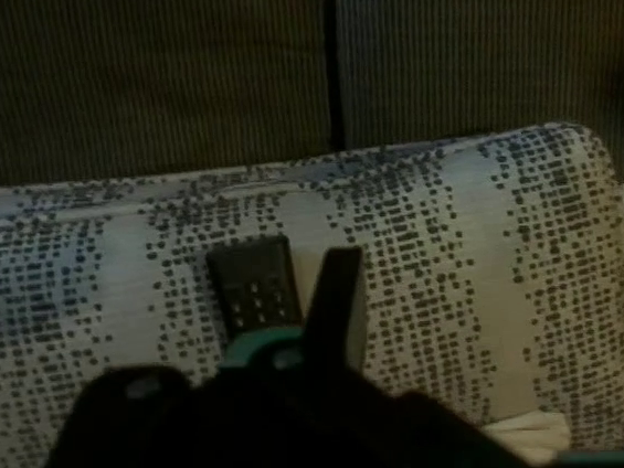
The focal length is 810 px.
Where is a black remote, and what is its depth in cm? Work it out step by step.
Position in the image: (249, 266)
Edges: (217, 297), (294, 278)
Size in pixels = sqrt((294 - 217)^2 + (297 - 278)^2) = 79 px
Physical size ≈ 4.8 cm
Distance from the camera = focal length * physical size / size in pixels = 810 * 4.8 / 79 = 49.2 cm
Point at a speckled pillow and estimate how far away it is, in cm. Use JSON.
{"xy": [13, 288], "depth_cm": 52.8}
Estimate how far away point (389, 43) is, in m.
0.649
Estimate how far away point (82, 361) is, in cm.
52.4
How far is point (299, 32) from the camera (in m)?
0.653
